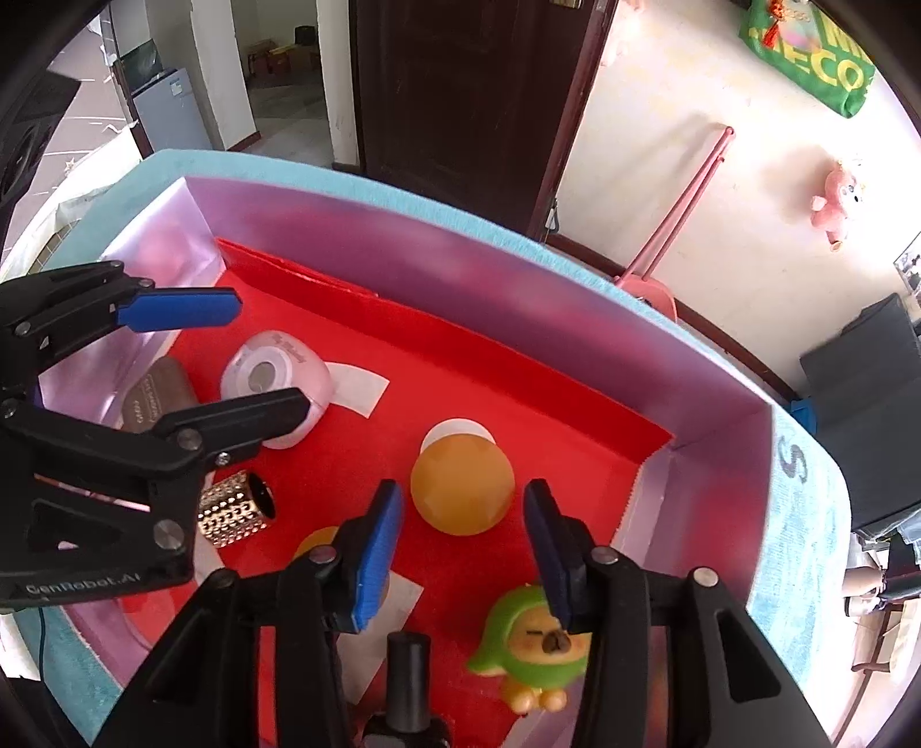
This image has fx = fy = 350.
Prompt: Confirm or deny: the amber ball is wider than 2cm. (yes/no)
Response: Yes.

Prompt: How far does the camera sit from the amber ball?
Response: 12.2cm.

